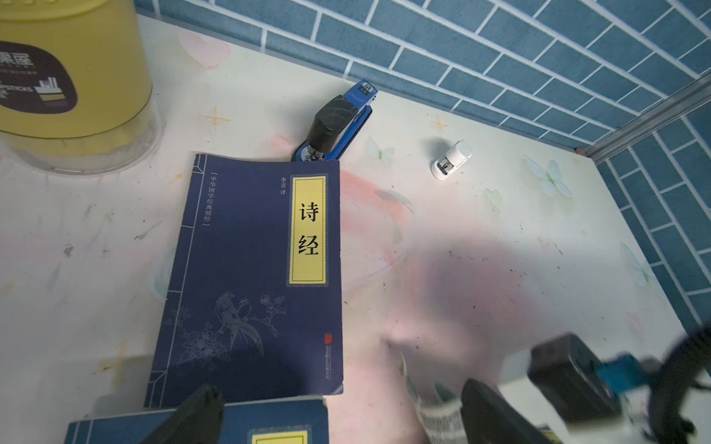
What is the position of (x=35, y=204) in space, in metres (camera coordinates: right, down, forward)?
(-0.226, -0.012, 0.175)

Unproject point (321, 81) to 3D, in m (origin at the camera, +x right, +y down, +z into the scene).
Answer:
(-0.045, -0.171, 0.353)

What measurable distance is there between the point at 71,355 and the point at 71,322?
0.019 metres

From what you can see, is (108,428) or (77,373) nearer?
(108,428)

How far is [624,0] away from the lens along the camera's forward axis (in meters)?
0.380

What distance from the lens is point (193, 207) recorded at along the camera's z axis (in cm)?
20.9

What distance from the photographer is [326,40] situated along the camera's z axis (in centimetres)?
36.8

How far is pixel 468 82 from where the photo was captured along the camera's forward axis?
45.2 cm

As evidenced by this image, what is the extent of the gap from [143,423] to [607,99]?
2.507 feet

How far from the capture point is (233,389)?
0.170 meters

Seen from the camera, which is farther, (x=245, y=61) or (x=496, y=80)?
(x=496, y=80)

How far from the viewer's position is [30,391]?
13.7cm

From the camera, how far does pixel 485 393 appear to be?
0.081 m

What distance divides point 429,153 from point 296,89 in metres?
0.195

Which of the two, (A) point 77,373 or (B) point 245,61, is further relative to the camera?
(B) point 245,61

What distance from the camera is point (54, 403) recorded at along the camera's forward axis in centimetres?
13.9

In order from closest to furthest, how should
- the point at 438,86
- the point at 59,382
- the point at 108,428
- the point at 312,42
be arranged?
1. the point at 108,428
2. the point at 59,382
3. the point at 312,42
4. the point at 438,86

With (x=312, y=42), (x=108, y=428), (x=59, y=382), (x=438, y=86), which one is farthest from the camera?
(x=438, y=86)

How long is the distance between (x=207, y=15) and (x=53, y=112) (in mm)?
251

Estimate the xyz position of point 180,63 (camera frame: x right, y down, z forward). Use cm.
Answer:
(-18.3, -15.5, 27.6)

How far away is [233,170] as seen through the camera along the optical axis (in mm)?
233

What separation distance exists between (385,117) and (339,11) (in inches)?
5.13

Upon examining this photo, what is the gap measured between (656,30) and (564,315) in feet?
1.350
